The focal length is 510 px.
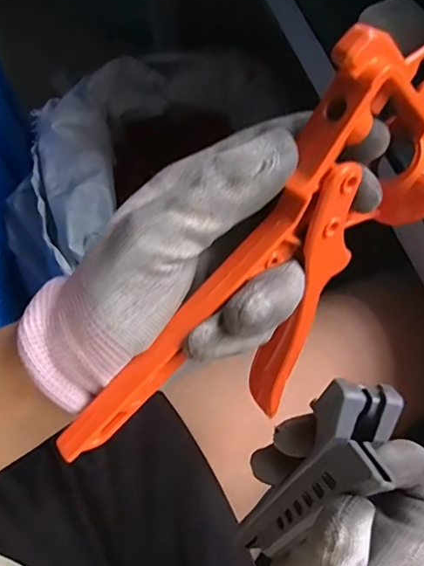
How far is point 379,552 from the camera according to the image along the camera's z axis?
0.194 m

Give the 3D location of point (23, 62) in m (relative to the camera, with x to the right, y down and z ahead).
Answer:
(-0.463, -0.541, 1.288)

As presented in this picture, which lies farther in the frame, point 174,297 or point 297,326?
point 297,326

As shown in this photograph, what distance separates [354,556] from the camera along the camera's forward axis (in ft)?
0.574

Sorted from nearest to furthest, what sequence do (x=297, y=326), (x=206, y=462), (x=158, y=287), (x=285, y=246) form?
(x=158, y=287)
(x=285, y=246)
(x=297, y=326)
(x=206, y=462)

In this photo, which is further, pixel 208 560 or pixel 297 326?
pixel 208 560

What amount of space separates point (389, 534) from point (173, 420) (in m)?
0.155

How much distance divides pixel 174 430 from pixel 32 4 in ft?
4.150

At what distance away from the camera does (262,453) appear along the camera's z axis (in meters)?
0.227

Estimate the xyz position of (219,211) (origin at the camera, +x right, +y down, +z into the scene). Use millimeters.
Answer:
(3, -24, 170)

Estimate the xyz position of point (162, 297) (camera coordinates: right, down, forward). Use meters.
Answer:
(-0.017, 0.005, 0.176)

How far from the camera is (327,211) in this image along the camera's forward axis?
18.9 cm

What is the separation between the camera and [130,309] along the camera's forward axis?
0.174 metres

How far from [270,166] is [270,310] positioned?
50 mm

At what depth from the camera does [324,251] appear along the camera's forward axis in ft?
0.666

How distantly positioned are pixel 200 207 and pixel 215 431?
19.7cm

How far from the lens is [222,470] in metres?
0.318

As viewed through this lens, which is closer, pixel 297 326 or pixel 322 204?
pixel 322 204

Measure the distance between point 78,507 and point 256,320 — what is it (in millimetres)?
215

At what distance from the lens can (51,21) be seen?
1245 millimetres

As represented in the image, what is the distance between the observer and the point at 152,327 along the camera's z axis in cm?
18.4

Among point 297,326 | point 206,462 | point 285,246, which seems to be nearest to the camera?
point 285,246

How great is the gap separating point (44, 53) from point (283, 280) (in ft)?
4.160
